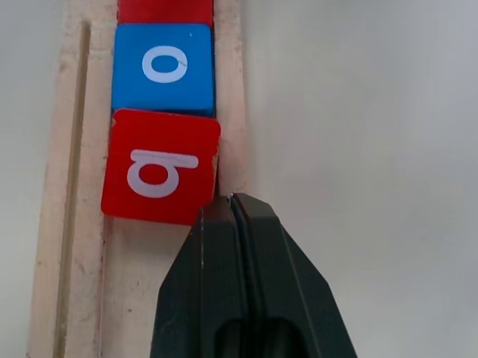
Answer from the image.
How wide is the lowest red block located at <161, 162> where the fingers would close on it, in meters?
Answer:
roughly 0.031 m
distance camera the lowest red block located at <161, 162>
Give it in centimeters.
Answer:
Approximately 10.0 cm.
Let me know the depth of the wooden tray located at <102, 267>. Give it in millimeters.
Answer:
Somewhere near 102 mm.
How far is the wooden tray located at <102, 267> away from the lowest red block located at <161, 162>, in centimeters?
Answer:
About 3.5 cm apart.
